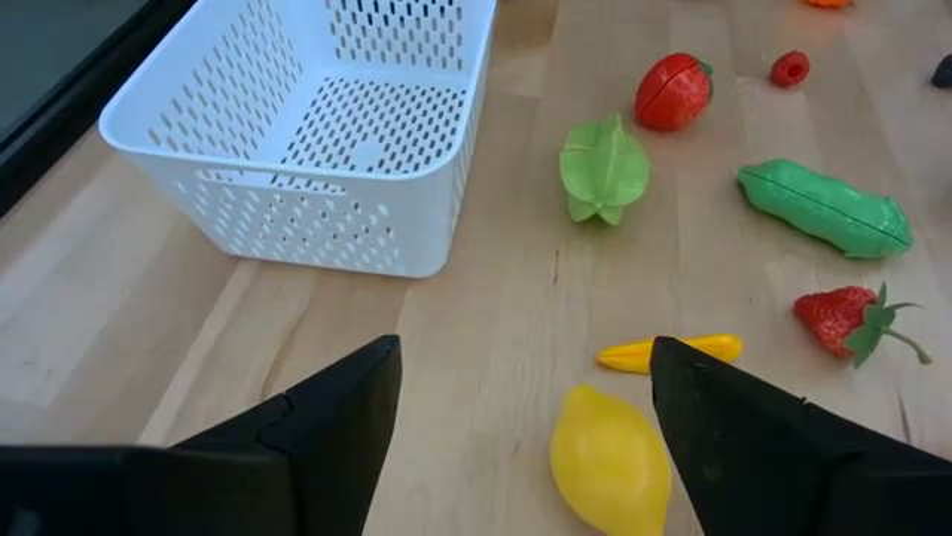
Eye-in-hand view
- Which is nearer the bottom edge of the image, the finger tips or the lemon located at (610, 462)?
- The lemon located at (610, 462)
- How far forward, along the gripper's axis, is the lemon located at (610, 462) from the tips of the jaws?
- Roughly 4.1 cm
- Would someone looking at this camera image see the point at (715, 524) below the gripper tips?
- Yes
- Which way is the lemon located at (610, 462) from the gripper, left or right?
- Right
